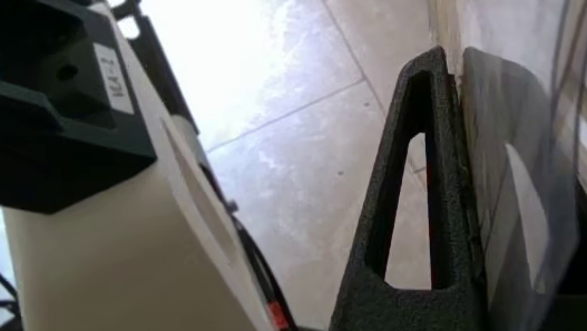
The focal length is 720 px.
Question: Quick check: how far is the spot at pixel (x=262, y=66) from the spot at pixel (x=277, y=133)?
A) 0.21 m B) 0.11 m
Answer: A

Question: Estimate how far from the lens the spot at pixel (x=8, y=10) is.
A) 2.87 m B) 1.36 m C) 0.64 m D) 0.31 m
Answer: D

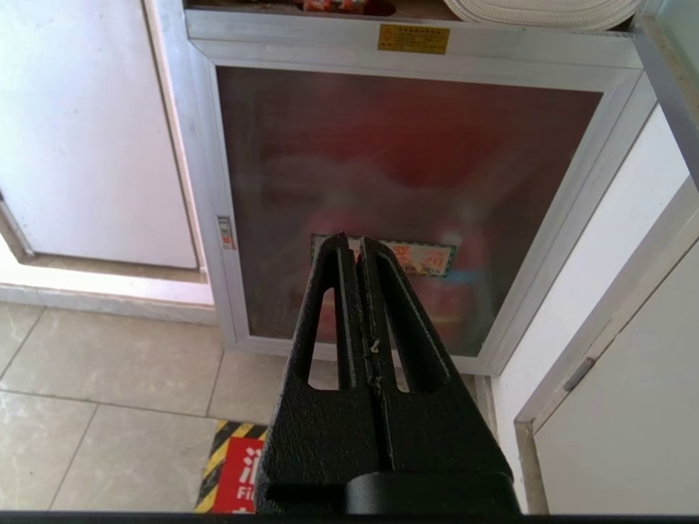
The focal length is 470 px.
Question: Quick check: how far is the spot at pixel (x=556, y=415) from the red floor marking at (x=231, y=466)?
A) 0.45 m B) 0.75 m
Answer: B

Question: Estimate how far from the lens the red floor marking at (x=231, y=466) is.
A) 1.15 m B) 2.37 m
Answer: A

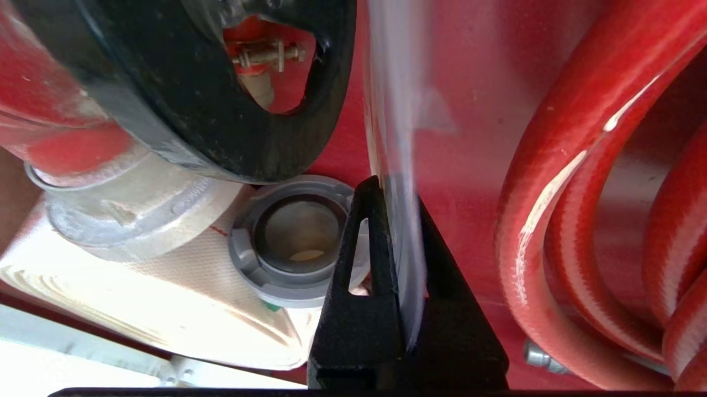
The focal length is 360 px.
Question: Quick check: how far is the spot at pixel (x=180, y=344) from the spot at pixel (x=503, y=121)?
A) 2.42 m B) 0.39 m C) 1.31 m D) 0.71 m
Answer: B

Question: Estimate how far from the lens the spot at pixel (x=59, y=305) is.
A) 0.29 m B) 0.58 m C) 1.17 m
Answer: A

